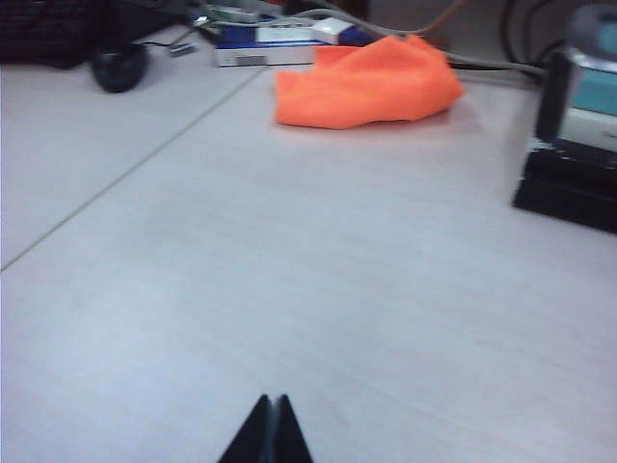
**Question:** How far from the camera would you say the spot at (212, 278) is?
a: 308 mm b: 462 mm c: 205 mm
**Answer:** a: 308 mm

**Question:** Camera-to-spot at (406, 186) range?
a: 539 mm b: 382 mm
**Answer:** b: 382 mm

**Question:** Work out how far the spot at (164, 330) is from the camera's viewpoint.
a: 511 mm b: 277 mm
**Answer:** b: 277 mm

**Question:** how far away is the spot at (212, 278) from the spot at (84, 45)
a: 166 mm b: 234 mm c: 462 mm d: 329 mm
**Answer:** c: 462 mm

**Question:** What depth does the camera see the spot at (84, 45) at?
a: 922 mm b: 589 mm c: 1443 mm
**Answer:** b: 589 mm

**Question:** For my depth test, please say which of the spot at (307, 43) and the spot at (449, 300) is the farther object.
a: the spot at (307, 43) b: the spot at (449, 300)
**Answer:** a: the spot at (307, 43)

**Question:** What's the depth of the spot at (349, 49) in this frame?
a: 317 mm b: 529 mm
**Answer:** b: 529 mm

